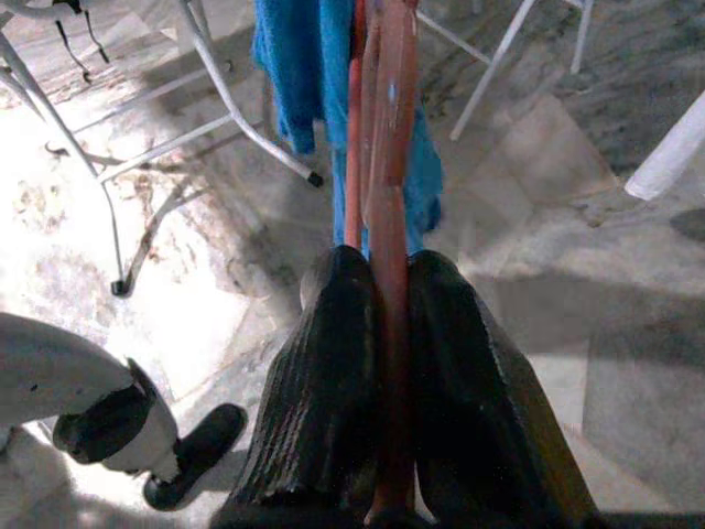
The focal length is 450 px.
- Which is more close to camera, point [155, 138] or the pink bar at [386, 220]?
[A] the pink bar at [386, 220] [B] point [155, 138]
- [A] the pink bar at [386, 220]
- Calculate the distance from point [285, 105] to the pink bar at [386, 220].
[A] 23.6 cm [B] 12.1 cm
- [B] 12.1 cm
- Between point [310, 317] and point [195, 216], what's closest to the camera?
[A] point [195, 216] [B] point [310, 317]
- [B] point [310, 317]
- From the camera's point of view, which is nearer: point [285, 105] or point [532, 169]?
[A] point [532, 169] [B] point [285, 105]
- [B] point [285, 105]
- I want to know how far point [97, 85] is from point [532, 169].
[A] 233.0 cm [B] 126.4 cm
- [B] 126.4 cm
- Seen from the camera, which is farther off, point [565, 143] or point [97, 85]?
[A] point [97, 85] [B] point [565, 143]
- [A] point [97, 85]
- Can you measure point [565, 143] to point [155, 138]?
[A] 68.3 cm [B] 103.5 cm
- [B] 103.5 cm
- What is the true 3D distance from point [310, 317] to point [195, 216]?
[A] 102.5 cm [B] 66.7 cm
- [A] 102.5 cm
